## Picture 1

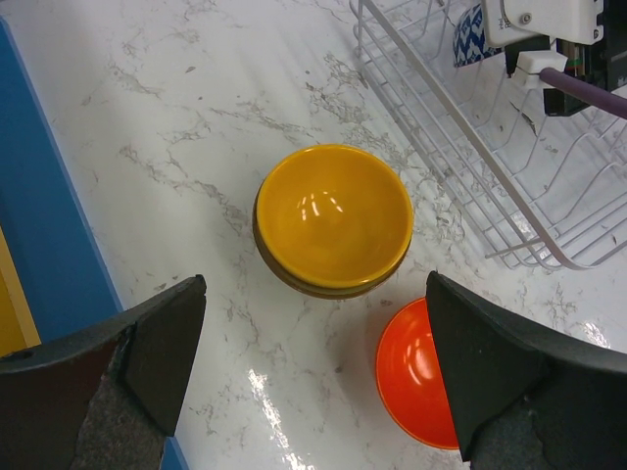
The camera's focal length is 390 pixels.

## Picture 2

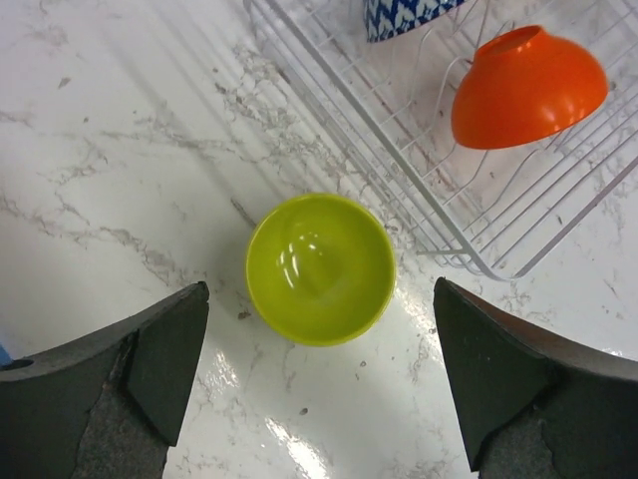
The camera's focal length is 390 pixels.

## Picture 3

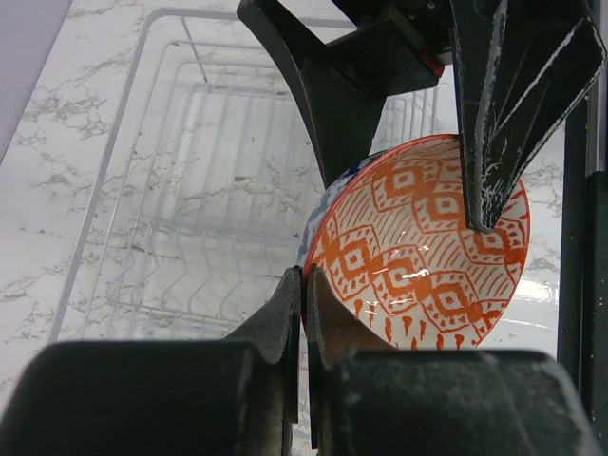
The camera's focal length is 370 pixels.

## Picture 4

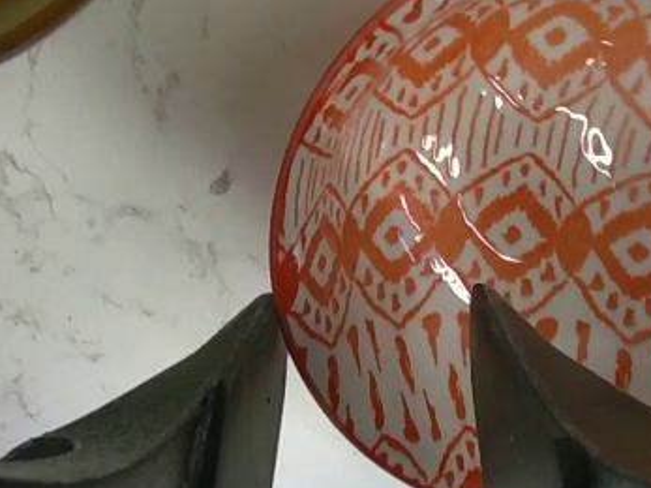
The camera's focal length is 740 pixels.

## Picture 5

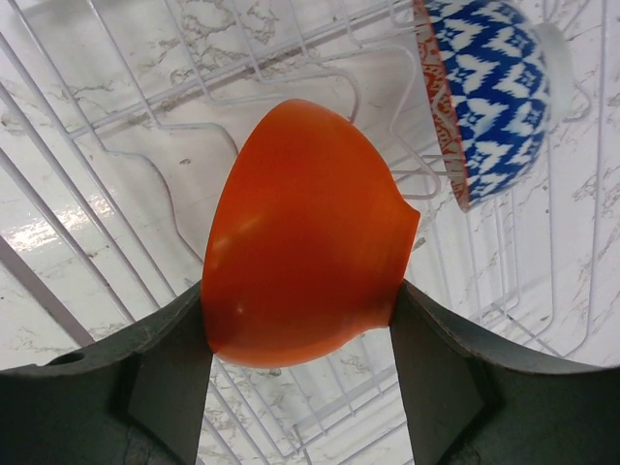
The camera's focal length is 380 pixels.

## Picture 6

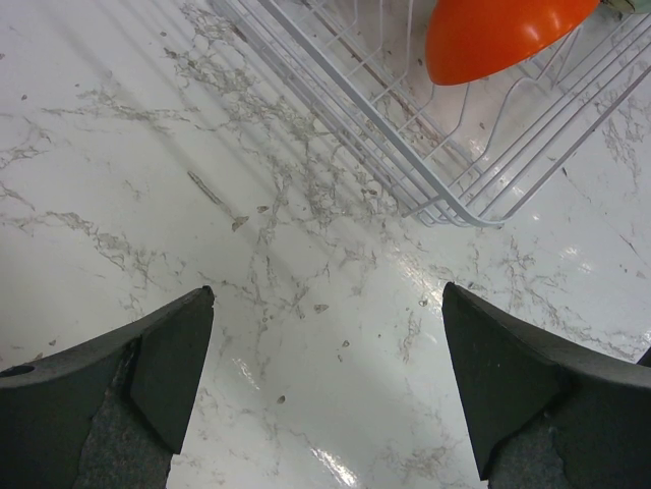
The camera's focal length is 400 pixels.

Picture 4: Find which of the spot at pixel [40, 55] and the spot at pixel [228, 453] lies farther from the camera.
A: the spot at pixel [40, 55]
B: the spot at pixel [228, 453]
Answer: A
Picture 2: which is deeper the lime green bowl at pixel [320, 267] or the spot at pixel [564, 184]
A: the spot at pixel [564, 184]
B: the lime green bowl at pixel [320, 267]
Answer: A
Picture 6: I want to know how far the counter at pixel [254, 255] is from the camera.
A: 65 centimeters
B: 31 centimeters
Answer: B
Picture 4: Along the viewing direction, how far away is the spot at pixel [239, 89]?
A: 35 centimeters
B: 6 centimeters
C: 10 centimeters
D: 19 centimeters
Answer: D
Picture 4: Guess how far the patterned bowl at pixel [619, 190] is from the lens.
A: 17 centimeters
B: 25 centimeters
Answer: A
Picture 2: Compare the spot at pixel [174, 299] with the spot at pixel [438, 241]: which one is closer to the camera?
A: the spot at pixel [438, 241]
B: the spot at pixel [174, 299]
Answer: B
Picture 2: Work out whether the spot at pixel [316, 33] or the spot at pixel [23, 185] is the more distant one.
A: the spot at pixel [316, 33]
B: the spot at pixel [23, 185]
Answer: A
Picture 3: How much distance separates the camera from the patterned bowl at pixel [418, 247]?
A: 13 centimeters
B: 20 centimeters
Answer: B
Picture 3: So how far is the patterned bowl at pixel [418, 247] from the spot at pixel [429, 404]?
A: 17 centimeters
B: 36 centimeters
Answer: A
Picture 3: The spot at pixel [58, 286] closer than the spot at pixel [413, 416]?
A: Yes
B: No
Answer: B
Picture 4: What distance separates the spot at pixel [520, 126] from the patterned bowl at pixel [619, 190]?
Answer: 3 centimeters
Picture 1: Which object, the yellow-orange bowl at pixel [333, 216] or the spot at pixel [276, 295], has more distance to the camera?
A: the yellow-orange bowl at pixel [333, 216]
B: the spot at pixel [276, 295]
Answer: B
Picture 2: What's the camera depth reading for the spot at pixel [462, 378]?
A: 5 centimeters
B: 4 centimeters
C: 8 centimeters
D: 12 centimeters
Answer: D
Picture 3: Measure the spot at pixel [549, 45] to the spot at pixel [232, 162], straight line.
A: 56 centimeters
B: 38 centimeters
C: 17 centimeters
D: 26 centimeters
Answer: B
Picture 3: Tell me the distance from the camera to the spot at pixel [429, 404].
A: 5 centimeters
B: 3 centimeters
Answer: B
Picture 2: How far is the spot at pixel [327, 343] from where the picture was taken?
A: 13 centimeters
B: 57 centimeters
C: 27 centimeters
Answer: C
